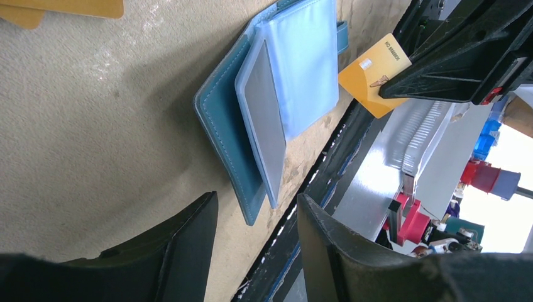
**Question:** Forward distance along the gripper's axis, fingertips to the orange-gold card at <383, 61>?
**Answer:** Still 12.6cm.

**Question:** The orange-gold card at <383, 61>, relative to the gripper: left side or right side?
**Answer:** Should be right.

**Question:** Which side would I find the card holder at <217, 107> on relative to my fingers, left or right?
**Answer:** Going by the photo, left.

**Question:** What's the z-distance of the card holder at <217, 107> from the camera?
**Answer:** Depth: 12.0cm.

